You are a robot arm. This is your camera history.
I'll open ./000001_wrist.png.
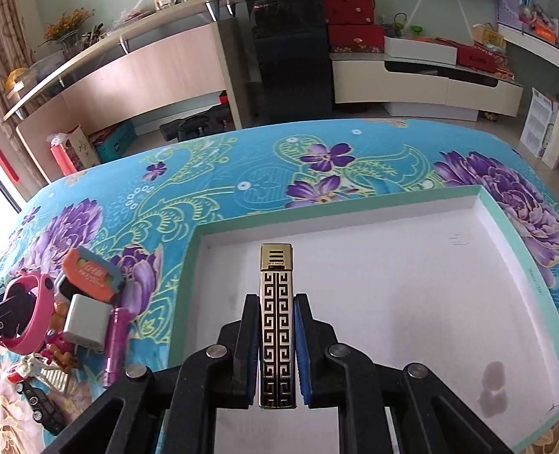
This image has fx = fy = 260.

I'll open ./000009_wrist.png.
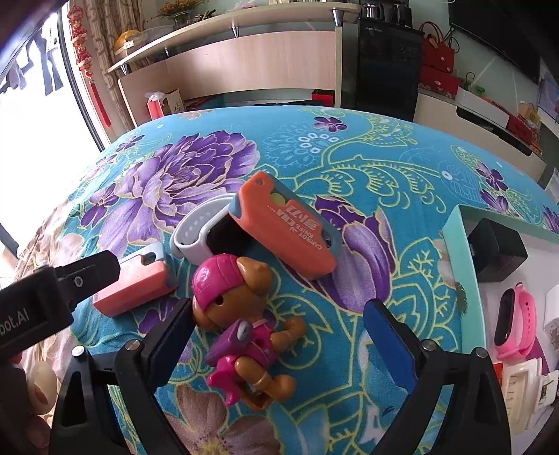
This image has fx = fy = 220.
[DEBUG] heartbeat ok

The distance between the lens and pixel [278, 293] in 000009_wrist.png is 0.128 metres.
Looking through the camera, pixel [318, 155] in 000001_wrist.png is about 0.315 metres away.
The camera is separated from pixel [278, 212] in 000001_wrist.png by 0.222 metres.
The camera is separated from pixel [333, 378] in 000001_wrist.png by 0.066 metres.
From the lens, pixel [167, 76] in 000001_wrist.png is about 1.161 metres away.
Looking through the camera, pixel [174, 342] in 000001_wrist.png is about 0.158 metres away.
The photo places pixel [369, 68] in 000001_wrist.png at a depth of 1.019 metres.
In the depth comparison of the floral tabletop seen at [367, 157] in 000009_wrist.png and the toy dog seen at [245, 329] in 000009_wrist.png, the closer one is the toy dog.
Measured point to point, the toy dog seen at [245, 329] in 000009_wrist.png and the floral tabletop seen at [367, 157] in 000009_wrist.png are 0.198 metres apart.
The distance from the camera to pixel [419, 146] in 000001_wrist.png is 0.301 metres.
